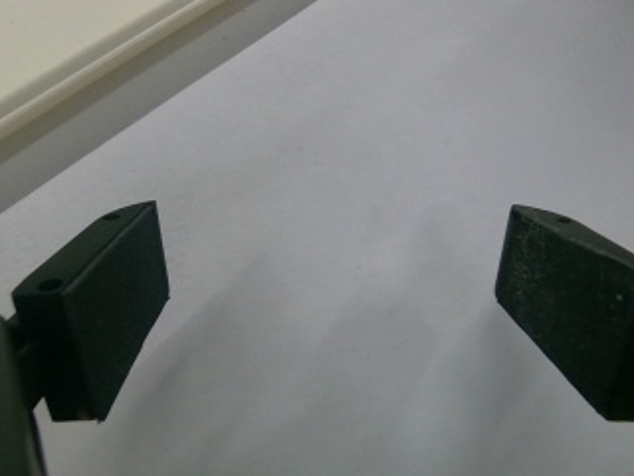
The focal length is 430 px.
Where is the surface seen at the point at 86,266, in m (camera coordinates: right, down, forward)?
(-0.037, 0.005, 0.067)

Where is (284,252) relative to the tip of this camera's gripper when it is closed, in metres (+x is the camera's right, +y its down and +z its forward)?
(-0.011, 0.009, 0.022)

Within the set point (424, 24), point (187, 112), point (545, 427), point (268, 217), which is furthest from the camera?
point (424, 24)

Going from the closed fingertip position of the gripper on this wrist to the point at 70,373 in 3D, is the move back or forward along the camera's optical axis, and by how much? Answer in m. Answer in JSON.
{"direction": "back", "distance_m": 0.044}

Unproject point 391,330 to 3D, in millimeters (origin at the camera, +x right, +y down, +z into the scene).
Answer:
(20, 25, 119)

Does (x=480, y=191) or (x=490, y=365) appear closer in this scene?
(x=490, y=365)

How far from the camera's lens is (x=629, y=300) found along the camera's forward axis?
7.1cm

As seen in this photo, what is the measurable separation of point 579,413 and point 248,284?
93 mm

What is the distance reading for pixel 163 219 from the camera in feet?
0.440

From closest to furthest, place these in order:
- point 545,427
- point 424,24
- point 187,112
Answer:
point 545,427, point 187,112, point 424,24

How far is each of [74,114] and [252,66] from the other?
0.226ft

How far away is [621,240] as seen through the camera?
0.135m

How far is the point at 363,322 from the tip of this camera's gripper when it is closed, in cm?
3.3

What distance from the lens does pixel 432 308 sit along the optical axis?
123 mm

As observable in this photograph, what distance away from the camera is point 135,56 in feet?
0.557

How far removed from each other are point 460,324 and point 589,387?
0.140 ft

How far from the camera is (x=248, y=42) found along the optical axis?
17.5cm

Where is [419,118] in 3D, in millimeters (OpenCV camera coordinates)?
(37, -43, 157)

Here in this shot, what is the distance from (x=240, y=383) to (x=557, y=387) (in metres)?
0.083

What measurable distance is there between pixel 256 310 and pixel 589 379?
0.079m

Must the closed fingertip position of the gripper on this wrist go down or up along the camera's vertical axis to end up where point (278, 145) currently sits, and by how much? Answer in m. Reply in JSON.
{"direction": "up", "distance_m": 0.028}

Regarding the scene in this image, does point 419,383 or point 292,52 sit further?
point 292,52

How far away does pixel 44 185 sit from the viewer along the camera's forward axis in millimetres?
139

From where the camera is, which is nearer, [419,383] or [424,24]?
[419,383]

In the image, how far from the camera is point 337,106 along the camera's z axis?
0.159 meters

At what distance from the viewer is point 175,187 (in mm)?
140
